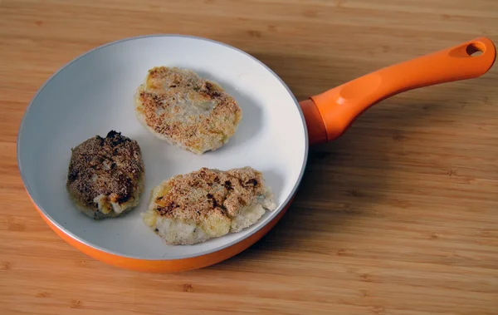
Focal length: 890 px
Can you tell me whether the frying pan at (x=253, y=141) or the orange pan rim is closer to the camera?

The orange pan rim.

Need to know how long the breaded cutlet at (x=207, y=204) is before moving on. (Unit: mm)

107 mm.

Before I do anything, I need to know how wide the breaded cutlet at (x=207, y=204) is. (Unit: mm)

57 mm.

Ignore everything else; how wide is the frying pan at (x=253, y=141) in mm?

206 mm.

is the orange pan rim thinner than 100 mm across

No.

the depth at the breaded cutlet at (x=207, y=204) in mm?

741 mm.

